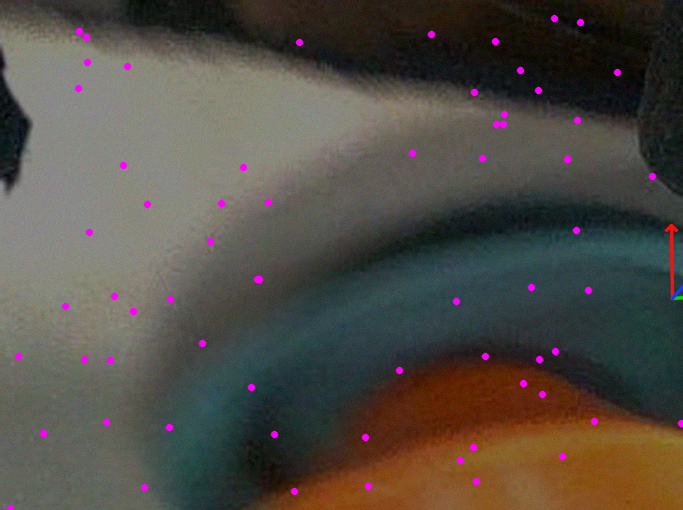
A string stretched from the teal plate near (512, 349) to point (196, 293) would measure 114 mm.
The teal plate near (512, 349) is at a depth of 343 mm.
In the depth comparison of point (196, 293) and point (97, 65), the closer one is point (97, 65).
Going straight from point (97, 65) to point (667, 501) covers 267 mm.
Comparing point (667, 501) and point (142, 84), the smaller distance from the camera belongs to point (142, 84).
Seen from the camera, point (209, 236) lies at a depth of 284 mm.
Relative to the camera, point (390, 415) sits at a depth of 319 mm.
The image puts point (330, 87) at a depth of 245 mm.
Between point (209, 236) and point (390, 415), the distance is 87 mm.
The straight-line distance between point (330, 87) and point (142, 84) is 46 mm.
